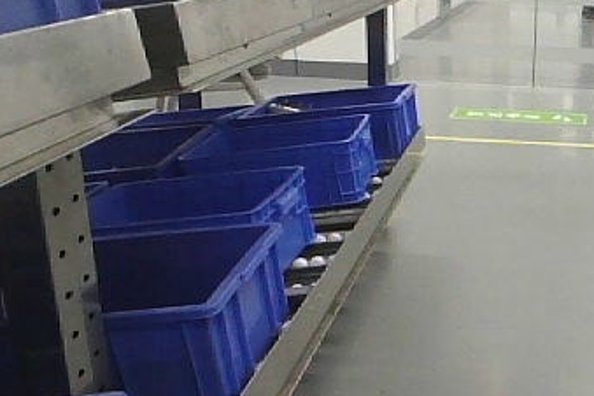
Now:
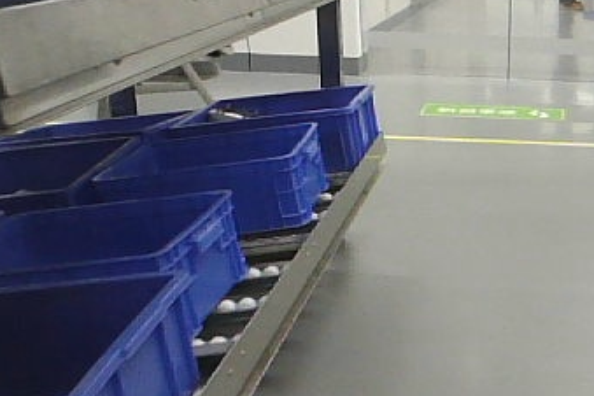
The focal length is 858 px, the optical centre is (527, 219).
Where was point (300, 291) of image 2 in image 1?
[358, 257]
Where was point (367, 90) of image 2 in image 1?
[410, 88]
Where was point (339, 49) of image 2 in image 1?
[384, 53]
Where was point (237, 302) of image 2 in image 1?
[309, 260]
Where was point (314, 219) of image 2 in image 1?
[368, 198]
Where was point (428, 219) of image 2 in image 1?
[461, 210]
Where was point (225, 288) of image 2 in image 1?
[298, 248]
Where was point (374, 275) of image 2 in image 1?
[413, 256]
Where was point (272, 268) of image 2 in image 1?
[335, 235]
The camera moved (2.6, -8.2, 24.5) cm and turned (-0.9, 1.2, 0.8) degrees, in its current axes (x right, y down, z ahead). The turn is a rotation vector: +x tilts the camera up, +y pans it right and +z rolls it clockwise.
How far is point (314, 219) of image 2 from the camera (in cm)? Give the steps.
Same point in image 1: (368, 198)
Lens distortion: small
Corrected for the turn = (368, 198) rotated by (0.9, -1.2, -0.8) degrees = (349, 187)
Disparity in x = 349 − 314 = 35 px
Pixels from centre = 349 − 527 = -178 px
Depth = (focal length × move right − pixels from centre × move ahead) ÷ disparity = (858 × 2.6 − (-178) × 24.5) ÷ 35 = (2230.8 − (-4361)) ÷ 35 = 6591.8 ÷ 35 = 188.3 cm
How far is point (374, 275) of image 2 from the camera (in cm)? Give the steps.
Same point in image 1: (413, 256)
Lens distortion: small
Corrected for the turn = (413, 256) rotated by (0.9, -1.2, -0.8) degrees = (395, 244)
Disparity in y = 244 − 275 = -31 px
Pixels from centre = 244 − 219 = 25 px
Depth = (focal length × move down − pixels from centre × move ahead) ÷ disparity = (858 × (-8.2) − 25 × 24.5) ÷ (-31) = (-7035.6 − 612.5) ÷ (-31) = -7648.1 ÷ (-31) = 246.7 cm
